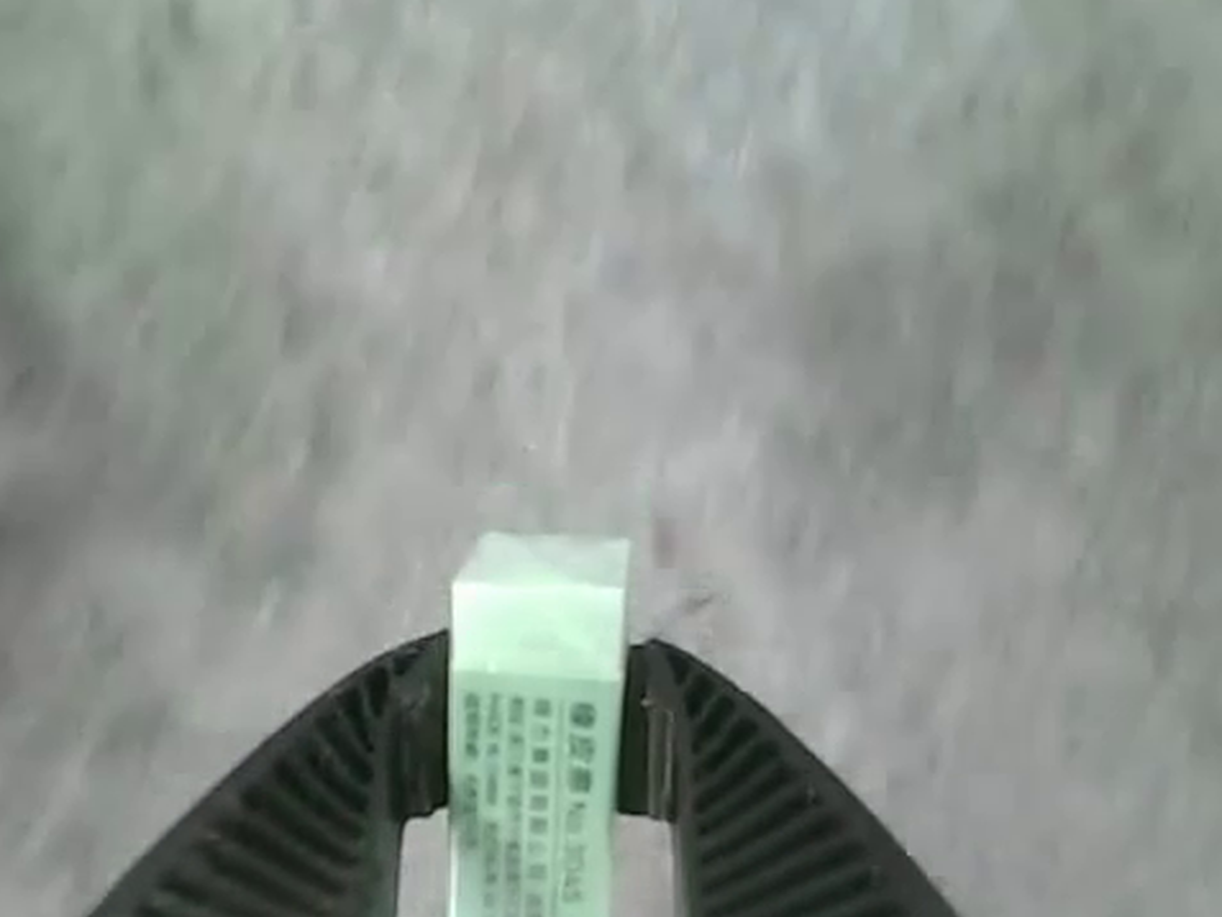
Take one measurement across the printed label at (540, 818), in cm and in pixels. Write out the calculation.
Actual size: about 1.8 cm
Endpoints: (450, 816), (611, 820)
Size in pixels = sqrt((611 - 450)^2 + (820 - 816)^2) = 161 px
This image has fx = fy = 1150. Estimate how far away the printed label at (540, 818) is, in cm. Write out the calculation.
Depth = focal length * actual size / size in pixels = 1150 * 1.8 / 161 = 12.9 cm
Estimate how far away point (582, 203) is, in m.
0.186
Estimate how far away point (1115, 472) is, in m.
0.202
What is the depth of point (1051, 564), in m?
0.206
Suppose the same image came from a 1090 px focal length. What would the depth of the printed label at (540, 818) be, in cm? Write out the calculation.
Depth = focal length * actual size / size in pixels = 1090 * 1.8 / 161 = 12.2 cm
